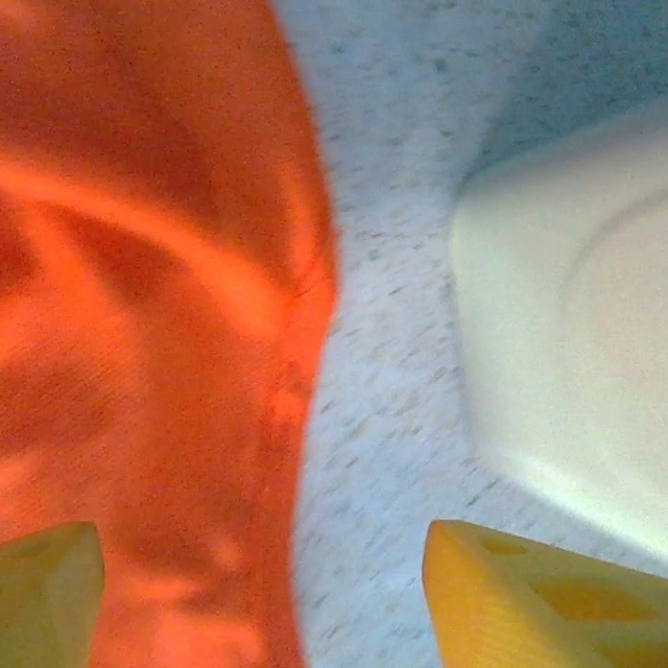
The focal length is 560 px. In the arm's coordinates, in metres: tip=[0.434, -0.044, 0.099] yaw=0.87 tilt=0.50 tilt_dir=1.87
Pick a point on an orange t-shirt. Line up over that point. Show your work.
Orange t-shirt: at (69, 274)
Spot straight below the gripper: (185, 441)
Offset right in the image ≈ -0.033 m
Offset up in the image ≈ 0.053 m
Image right, in the arm's axes = (cos(yaw), sin(yaw)) = (cos(0.87), sin(0.87)) = (0.645, 0.764)
Image up, in the arm's axes = (-sin(yaw), cos(yaw)) = (-0.764, 0.645)
Move = offset right × image right + offset up × image up = -0.033 × (0.645, 0.764) + 0.053 × (-0.764, 0.645) = (-0.062, 0.009) m
Goal = tip + move = (0.434, -0.044) + (-0.062, 0.009) = (0.372, -0.035) m
Distance to move = √((-0.062)² + 0.009²) = 0.063 m
Lined up already (within 0.02 m)? 0.063 ≥ 0.02, so no
